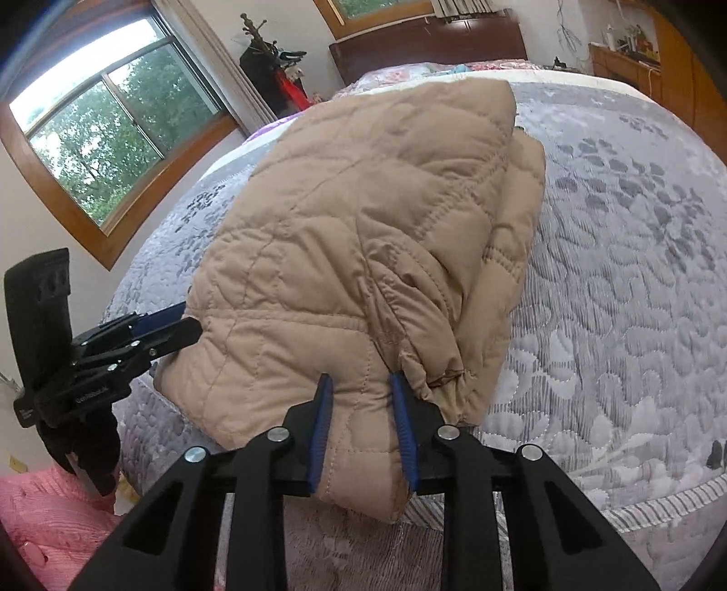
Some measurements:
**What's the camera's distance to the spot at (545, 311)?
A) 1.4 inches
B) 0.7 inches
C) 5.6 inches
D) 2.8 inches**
C) 5.6 inches

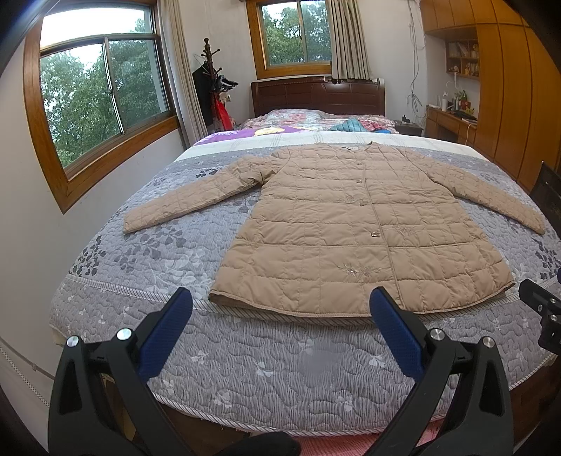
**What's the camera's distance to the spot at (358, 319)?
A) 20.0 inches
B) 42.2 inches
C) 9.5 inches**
C) 9.5 inches

